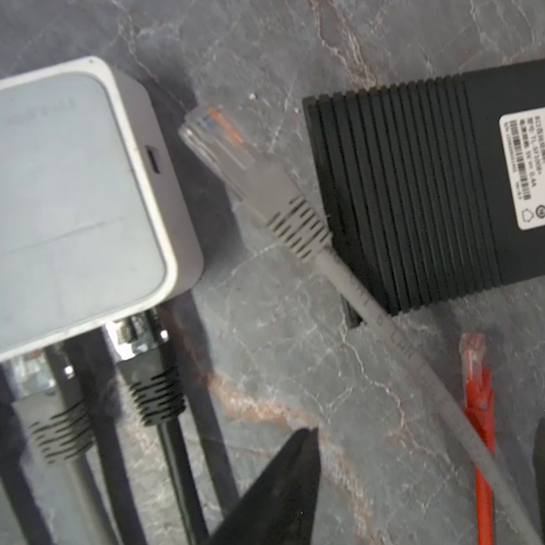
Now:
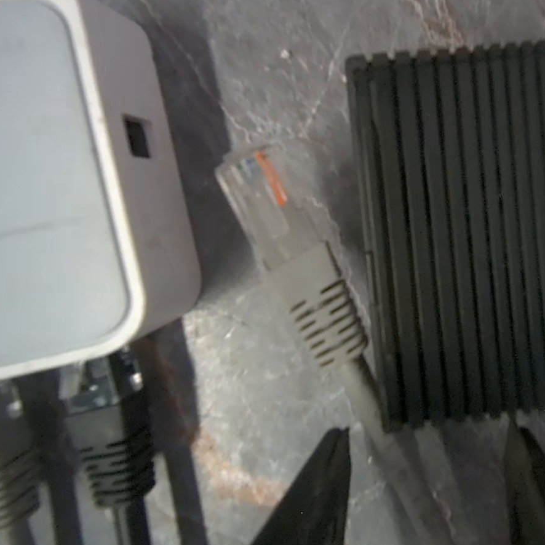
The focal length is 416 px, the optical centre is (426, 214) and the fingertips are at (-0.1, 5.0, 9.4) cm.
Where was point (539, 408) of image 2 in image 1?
[443, 301]
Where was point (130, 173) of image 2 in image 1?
[155, 183]
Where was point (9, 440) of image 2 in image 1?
[69, 392]
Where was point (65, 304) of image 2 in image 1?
[117, 277]
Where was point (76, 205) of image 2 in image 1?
[122, 208]
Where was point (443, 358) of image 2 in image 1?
[381, 277]
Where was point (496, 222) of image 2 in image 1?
[404, 190]
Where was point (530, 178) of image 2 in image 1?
[422, 162]
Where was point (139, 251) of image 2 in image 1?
[169, 234]
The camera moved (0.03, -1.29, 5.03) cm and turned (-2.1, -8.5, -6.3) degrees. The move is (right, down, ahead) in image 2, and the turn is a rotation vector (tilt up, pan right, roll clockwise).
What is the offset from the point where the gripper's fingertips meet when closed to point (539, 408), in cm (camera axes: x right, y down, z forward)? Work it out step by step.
Same point in image 1: (443, 301)
Lens distortion: small
Without the rotation = (443, 301) rotated by (2.1, 8.5, 6.3) degrees = (496, 291)
Parallax in y = 291 − 408 = -117 px
Pixels from centre = 291 − 214 = 77 px
Depth = (focal length × move down − pixels from centre × move ahead) / parallax = (416 × (-1.29) − 77 × 5.03) / (-117) = (-536.64 − 387.31) / (-117) = -923.95 / (-117) = 7.9 cm
Right of the camera ≈ 2.2 cm
Down from the camera ≈ 3.5 cm
From the fingertips = (right, down, depth) − fingertips = (2.2, 3.5, 7.9) − (-0.1, 5.0, 9.4) = (2.3, -1.5, -1.5) cm
Would closing now pinch that exact spot? no
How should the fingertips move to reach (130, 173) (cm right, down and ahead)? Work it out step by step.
Same point in image 1: (155, 183)
Lens distortion: small
Without the rotation = (155, 183) rotated by (2.1, 8.5, 6.3) degrees = (240, 146)
Parallax in x = 240 − 130 = 110 px
Pixels from centre = 240 − 426 = -186 px
Depth = (focal length × move right − pixels from centre × move ahead) / parallax = (416 × 0.03 − (-186) × 5.03) / 110 = (12.48 − (-935.58)) / 110 = 948.06 / 110 = 8.6 cm
Right of the camera = (x − centre x) × depth / focal length = (130 − 426) × 8.6 / 416 = -6.1 cm
Down from the camera = (y − centre y) × depth / focal length = (173 − 214) × 8.6 / 416 = -0.8 cm
From the fingertips = (right, down, depth) − fingertips = (-6.1, -0.8, 8.6) − (-0.1, 5.0, 9.4) = (-6.0, -5.8, -0.8) cm
Would closing now pinch that exact spot? no
